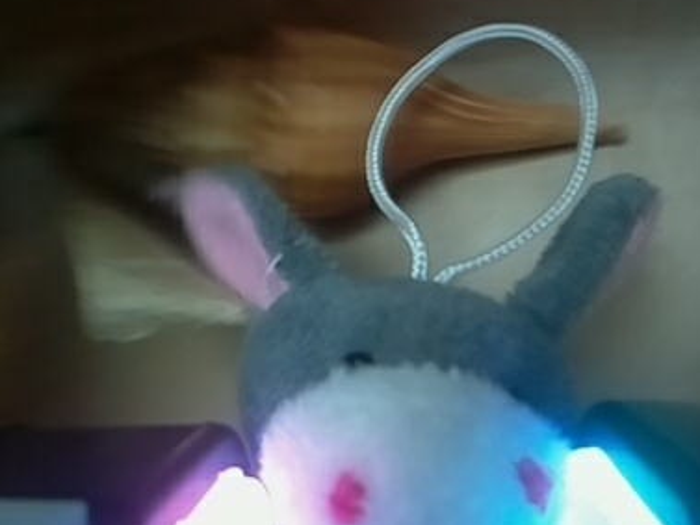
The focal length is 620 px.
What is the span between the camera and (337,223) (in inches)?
4.84

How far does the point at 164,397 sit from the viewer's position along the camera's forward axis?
0.420 ft

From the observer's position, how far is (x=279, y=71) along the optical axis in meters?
0.116

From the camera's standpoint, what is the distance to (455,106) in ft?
0.378

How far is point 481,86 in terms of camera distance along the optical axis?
0.116 metres

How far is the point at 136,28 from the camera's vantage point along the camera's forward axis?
11.2cm

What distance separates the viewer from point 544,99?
0.372ft

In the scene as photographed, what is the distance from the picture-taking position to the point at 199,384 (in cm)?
12.6

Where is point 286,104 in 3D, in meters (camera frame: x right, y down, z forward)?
(-0.012, -0.030, 0.117)

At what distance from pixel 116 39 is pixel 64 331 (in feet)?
0.211

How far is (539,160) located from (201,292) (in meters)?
0.072

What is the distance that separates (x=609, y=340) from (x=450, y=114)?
0.167 ft

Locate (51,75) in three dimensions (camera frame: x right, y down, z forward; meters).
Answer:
(-0.058, -0.036, 0.117)

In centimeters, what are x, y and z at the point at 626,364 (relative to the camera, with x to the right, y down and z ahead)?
(4.8, 1.8, 10.4)

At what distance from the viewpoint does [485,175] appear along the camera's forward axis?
0.117 meters

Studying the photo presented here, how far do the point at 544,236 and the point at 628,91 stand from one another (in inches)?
1.23
